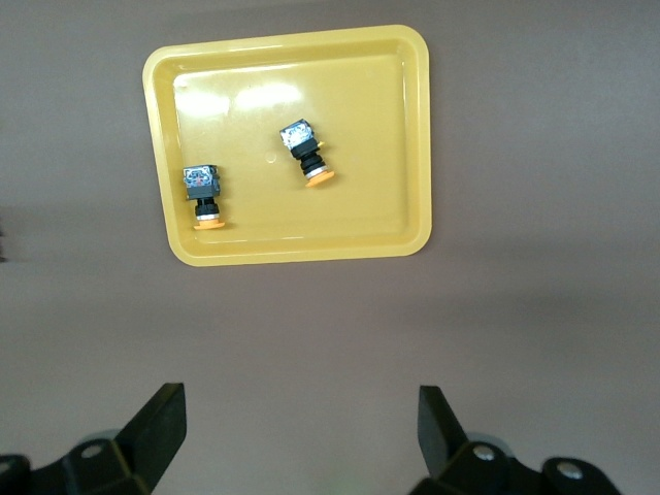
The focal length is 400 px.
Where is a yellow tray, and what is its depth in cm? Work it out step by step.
Position in the image: (221, 97)
Edge pixels: (154, 156), (429, 138)
Span in pixels = sqrt((429 - 154)^2 + (156 - 138)^2) = 276 px
Real span ≈ 33.5 cm
Distance from the camera = focal length * real span / span in pixels = 400 * 33.5 / 276 = 48.6 cm
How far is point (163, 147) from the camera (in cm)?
48.7
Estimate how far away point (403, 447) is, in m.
0.58
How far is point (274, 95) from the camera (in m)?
0.49
